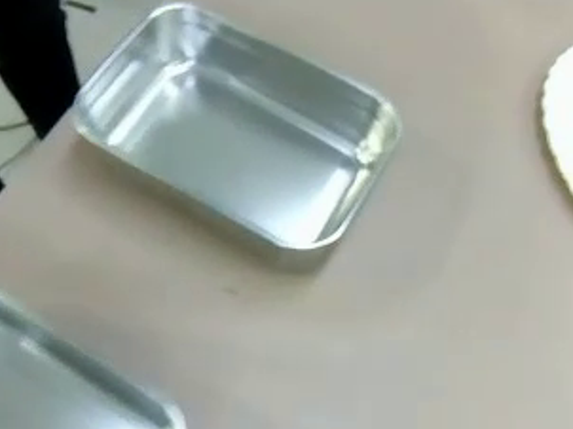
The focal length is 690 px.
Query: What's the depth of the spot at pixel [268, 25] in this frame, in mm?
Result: The camera is 531 mm from the spot at pixel [268, 25].
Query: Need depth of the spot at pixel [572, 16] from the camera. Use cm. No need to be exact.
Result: Estimated at 59 cm.
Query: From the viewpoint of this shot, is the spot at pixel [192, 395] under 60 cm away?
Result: Yes.
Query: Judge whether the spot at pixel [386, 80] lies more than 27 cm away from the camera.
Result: Yes.
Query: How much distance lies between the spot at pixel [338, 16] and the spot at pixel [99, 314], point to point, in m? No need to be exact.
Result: Best guess: 0.30 m.
